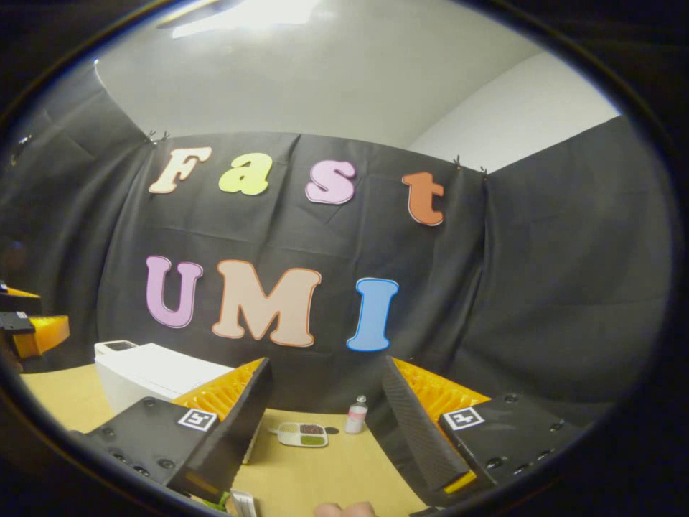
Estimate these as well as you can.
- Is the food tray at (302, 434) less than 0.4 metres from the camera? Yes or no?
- no
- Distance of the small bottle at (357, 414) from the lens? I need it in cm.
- 56.9 centimetres
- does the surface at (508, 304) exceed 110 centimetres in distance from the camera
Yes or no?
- no
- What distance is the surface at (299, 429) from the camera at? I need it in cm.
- 55.1 centimetres
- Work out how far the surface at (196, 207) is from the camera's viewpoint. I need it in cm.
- 77.3 centimetres
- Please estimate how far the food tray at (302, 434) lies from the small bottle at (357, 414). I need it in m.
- 0.202 metres
